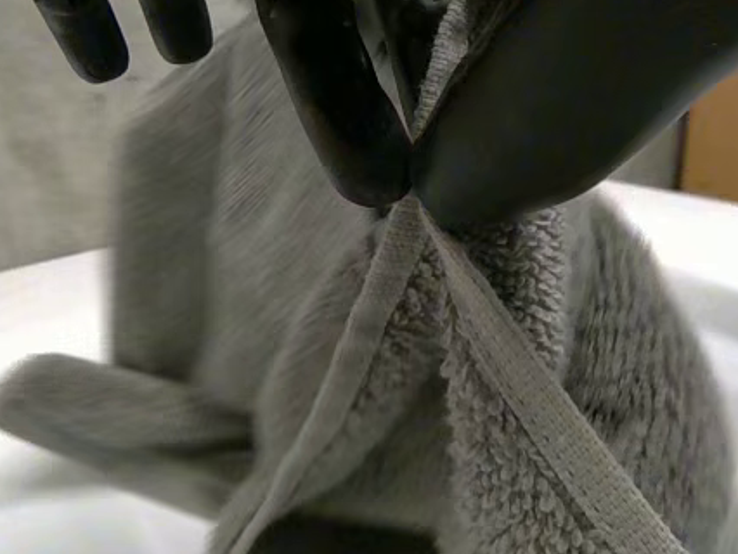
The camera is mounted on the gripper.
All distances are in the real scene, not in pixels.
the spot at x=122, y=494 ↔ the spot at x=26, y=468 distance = 2.6 inches
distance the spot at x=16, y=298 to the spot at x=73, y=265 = 3.3 inches
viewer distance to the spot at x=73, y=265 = 26.4 inches
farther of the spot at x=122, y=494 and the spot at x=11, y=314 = The spot at x=11, y=314
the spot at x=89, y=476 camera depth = 13.7 inches
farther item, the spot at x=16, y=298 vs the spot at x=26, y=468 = The spot at x=16, y=298
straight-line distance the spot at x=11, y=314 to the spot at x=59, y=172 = 7.0 inches
